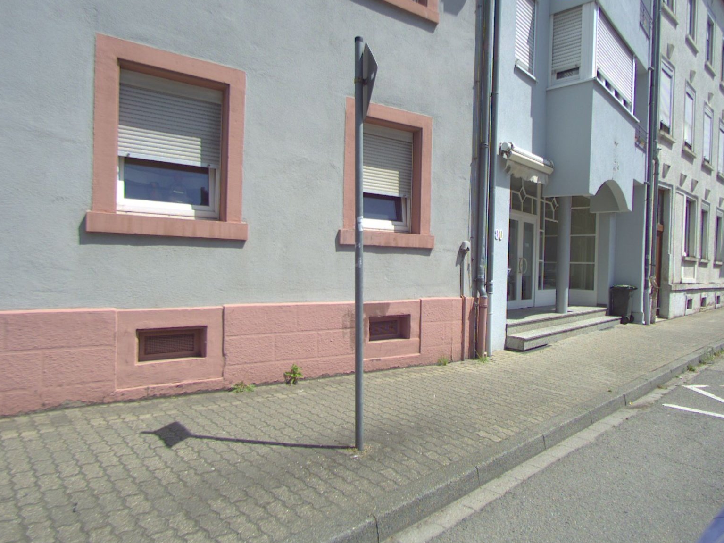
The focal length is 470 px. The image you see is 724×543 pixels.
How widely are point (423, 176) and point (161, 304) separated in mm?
3620

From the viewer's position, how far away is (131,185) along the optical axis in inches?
189

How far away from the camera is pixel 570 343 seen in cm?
803

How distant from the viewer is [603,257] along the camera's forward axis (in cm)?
1192

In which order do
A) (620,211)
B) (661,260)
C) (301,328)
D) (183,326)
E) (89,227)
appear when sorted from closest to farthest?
(89,227) < (183,326) < (301,328) < (620,211) < (661,260)

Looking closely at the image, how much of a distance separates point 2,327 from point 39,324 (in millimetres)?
253

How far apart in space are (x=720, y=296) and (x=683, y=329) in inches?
364

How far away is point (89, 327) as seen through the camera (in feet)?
13.8

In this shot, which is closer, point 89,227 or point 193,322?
point 89,227

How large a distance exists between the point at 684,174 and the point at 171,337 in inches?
593

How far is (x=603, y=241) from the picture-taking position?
11.9m

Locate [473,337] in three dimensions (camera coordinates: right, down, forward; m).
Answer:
(1.62, 0.92, 6.78)

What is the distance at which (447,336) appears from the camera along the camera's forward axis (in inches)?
254

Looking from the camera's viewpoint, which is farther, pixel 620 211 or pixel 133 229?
pixel 620 211

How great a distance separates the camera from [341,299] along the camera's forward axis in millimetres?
5616

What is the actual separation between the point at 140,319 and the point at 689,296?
15.9 metres

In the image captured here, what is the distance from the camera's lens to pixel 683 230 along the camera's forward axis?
46.2 feet

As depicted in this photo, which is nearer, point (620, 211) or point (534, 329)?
point (534, 329)

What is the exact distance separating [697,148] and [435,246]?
13256 millimetres

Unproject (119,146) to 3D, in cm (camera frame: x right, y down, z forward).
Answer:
(-228, -113, 441)

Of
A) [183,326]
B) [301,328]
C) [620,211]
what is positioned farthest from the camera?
[620,211]

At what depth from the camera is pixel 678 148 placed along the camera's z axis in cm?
1336

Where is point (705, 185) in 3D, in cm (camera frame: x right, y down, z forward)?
(1167, -280, 1571)
